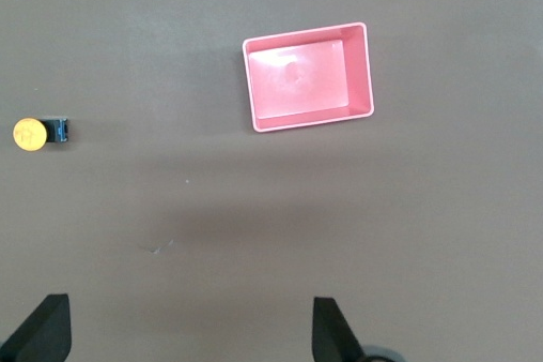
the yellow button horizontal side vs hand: Left.
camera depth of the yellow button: 485 mm.
